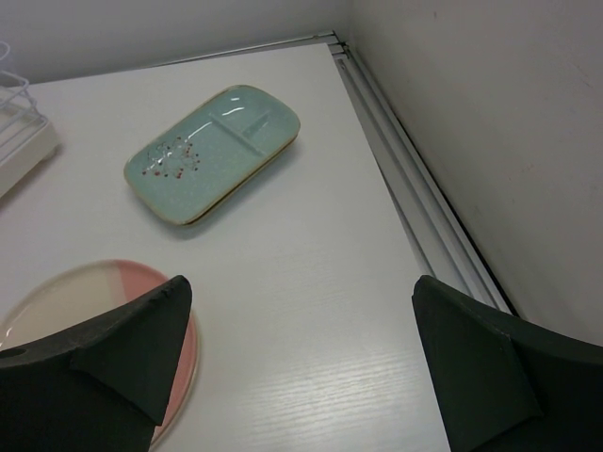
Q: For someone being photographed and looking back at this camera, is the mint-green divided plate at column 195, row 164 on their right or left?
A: right
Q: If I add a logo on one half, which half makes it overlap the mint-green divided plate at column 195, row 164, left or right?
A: left
